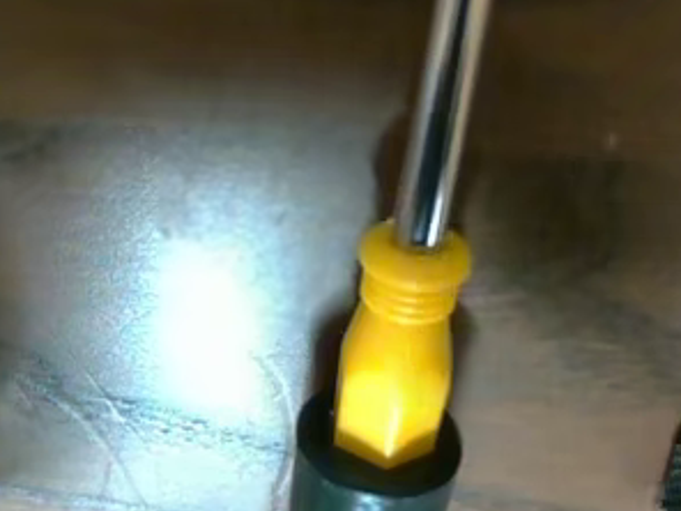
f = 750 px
So is the screwdriver at [399, 339] further from the camera than 17 cm, would you say? Write 1 for yes and 0 for no. Answer: 0
Depth estimate for pixel [383, 226], please. Give it in centimetres. Answer: 7 cm
Less than 6.7 cm from the camera: is that where pixel [647, 369] is? Write 1 for yes and 0 for no. Answer: 0
Estimate the true distance between pixel [150, 459] and pixel [334, 139]. Give it in centimetres. Answer: 5 cm
how far is it the screwdriver at [399, 339] to pixel [647, 369]
Give it in centimetres. Answer: 4 cm
What's the z-distance of pixel [394, 380] from the camera, in centimetres? Answer: 7 cm
Which is nearer to the camera, would you say: pixel [366, 304] or pixel [150, 459]? Answer: Pixel [366, 304]
